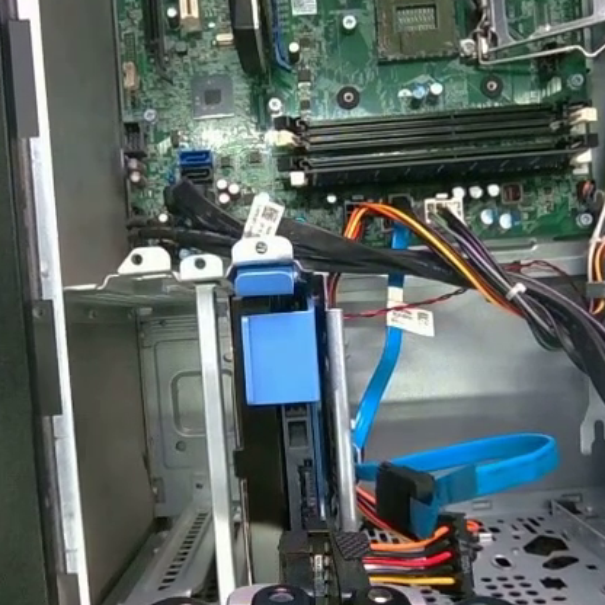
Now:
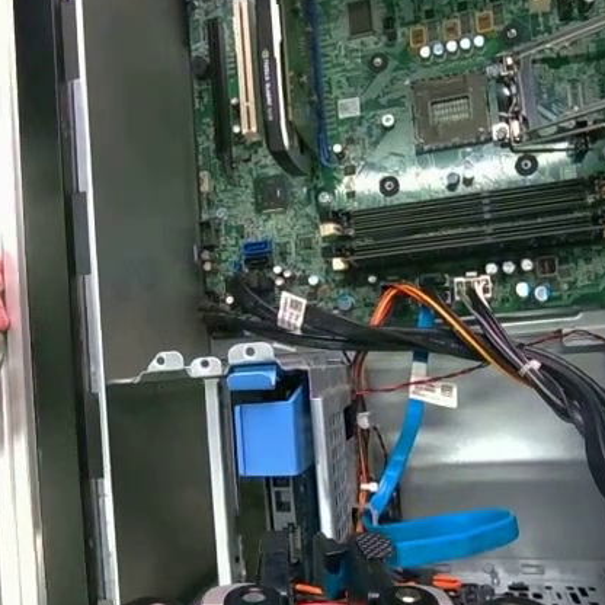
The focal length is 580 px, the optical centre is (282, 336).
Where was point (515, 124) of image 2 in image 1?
[483, 40]
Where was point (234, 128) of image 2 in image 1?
[169, 12]
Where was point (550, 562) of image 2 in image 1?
[497, 497]
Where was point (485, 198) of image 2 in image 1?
[451, 117]
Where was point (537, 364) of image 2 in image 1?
[523, 287]
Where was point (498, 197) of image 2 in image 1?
[464, 117]
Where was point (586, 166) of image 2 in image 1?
[550, 92]
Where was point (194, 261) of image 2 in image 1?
[119, 169]
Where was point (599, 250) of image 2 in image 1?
[559, 180]
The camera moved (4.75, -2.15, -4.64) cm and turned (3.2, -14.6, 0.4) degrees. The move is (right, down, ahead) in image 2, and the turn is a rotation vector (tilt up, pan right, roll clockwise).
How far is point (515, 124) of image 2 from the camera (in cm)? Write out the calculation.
Same point in image 1: (483, 40)
Lens distortion: small
Without the rotation = (483, 40) rotated by (-3.2, 14.6, -0.4) degrees = (658, 42)
Disparity in x = 658 - 515 = 143 px
Pixels from centre = 658 - 282 = 376 px
Depth = (focal length × move right - pixels from centre × move ahead) / disparity = (580 × 4.75 - 376 × (-4.64)) / 143 = (2755 - (-1744.64)) / 143 = 4499.64 / 143 = 31.5 cm
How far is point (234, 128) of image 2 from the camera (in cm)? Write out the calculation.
Same point in image 1: (169, 12)
Lens distortion: small
Without the rotation = (169, 12) rotated by (-3.2, 14.6, -0.4) degrees = (317, 59)
Disparity in x = 317 - 234 = 83 px
Pixels from centre = 317 - 282 = 35 px
Depth = (focal length × move right - pixels from centre × move ahead) / disparity = (580 × 4.75 - 35 × (-4.64)) / 83 = (2755 - (-162.4)) / 83 = 2917.4 / 83 = 35.1 cm
